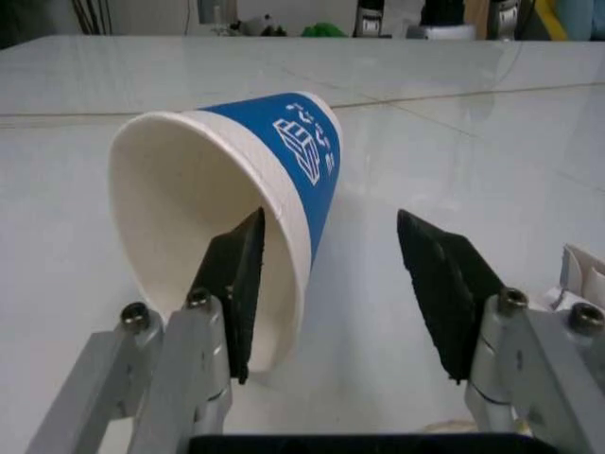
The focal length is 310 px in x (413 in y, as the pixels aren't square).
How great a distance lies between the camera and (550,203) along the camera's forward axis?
0.22m

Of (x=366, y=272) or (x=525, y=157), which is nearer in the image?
(x=366, y=272)

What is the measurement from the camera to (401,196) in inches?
8.90

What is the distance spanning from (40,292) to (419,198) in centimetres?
24.1

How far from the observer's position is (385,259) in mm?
181

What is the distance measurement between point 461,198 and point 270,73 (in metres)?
0.30

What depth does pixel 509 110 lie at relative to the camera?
1.116 feet

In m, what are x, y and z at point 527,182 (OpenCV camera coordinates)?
(0.180, -0.027, 0.241)

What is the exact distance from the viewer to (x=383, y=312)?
156mm

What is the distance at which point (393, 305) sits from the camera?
0.522 ft

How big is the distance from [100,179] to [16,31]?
8.382 feet

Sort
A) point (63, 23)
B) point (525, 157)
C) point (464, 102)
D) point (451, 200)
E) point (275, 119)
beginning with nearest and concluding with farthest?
1. point (275, 119)
2. point (451, 200)
3. point (525, 157)
4. point (464, 102)
5. point (63, 23)

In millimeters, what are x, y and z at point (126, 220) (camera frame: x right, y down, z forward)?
(-76, -2, 131)

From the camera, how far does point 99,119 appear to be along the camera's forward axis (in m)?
0.32

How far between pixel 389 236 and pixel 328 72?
292 millimetres

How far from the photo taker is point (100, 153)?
0.877 ft

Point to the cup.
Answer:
(236, 190)

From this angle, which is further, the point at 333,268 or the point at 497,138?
the point at 497,138
